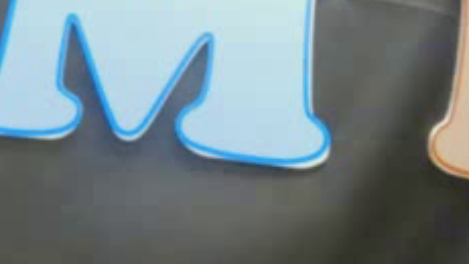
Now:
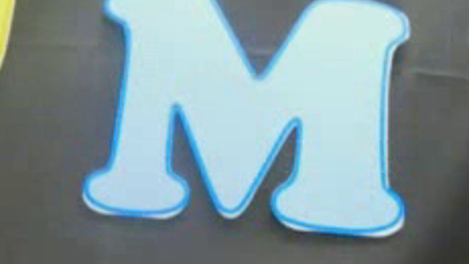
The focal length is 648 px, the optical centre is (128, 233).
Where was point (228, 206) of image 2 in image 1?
[126, 126]
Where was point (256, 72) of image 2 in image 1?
out of view
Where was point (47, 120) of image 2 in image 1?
out of view
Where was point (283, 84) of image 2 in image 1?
out of view
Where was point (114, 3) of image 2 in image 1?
out of view
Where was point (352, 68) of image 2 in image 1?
out of view
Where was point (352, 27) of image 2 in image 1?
out of view
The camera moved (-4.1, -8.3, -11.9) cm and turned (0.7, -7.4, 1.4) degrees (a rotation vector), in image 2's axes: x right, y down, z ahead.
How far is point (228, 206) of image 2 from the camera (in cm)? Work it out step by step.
Same point in image 1: (126, 126)
Lens distortion: too large to triangulate
Estimated depth ≈ 82.5 cm
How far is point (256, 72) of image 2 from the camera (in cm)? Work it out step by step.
Same point in image 1: out of view, so can't triangulate
Estimated depth ≈ 83.0 cm
